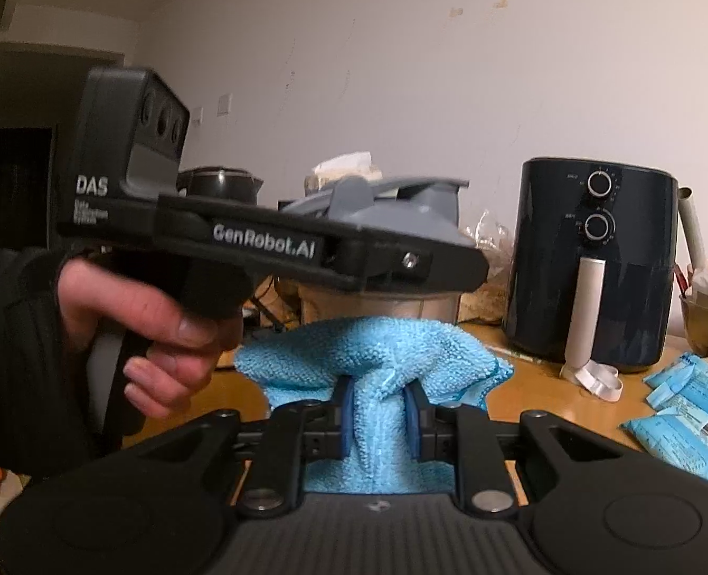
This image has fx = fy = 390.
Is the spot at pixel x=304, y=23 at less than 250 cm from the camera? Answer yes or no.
yes
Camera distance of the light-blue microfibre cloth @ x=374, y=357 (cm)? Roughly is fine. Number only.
12
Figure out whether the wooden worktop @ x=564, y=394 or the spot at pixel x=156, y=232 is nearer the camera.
spot at pixel x=156, y=232
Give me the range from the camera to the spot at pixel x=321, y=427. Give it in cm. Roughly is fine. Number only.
9
